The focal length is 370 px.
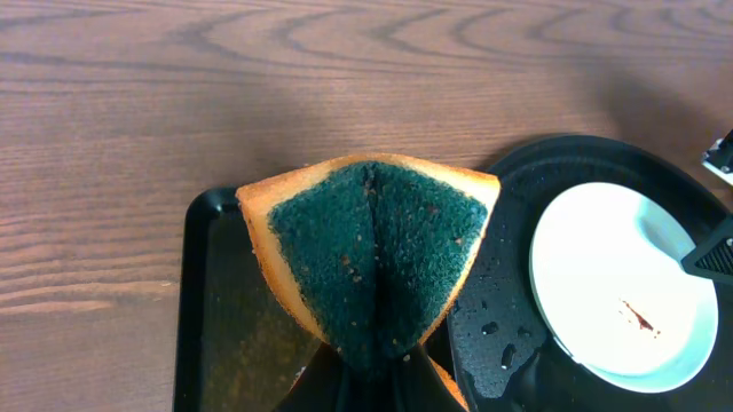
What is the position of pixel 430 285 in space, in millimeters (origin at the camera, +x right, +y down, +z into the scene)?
(12, 16, 75)

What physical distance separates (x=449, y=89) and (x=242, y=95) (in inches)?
8.54

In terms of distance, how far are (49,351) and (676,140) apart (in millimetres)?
652

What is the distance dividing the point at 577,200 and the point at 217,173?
0.349 metres

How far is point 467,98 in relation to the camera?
407 mm

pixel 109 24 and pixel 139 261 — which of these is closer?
pixel 139 261

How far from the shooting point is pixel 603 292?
13.49 inches

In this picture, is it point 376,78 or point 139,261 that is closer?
point 139,261

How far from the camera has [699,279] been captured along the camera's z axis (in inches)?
14.28

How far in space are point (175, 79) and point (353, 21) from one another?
199 millimetres

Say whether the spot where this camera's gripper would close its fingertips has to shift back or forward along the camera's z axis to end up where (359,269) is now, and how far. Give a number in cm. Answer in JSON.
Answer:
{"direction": "back", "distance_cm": 2.0}

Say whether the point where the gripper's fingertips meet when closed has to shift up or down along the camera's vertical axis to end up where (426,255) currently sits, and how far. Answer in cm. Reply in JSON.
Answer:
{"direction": "up", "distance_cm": 2.4}

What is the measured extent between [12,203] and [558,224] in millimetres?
467

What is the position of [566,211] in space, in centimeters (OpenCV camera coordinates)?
(19.5, 0.5, 36.9)

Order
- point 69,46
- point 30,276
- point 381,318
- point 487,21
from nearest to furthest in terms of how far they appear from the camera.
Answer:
point 381,318
point 30,276
point 69,46
point 487,21

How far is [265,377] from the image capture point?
274mm

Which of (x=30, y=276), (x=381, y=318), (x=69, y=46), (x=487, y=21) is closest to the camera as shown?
(x=381, y=318)

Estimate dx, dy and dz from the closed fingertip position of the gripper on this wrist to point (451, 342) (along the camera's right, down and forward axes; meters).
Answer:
(0.065, 0.073, 0.195)

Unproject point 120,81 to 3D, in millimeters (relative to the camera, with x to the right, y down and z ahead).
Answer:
(-228, -114, 337)

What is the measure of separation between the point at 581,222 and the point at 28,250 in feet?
1.559

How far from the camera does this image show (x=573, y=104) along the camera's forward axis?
43.5 centimetres

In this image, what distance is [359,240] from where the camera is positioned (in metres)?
0.075

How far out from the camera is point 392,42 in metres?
0.415

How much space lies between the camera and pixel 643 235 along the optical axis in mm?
375

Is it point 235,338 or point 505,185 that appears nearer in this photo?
point 235,338

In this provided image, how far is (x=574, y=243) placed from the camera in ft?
1.176

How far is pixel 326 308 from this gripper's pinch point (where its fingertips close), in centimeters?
2.7
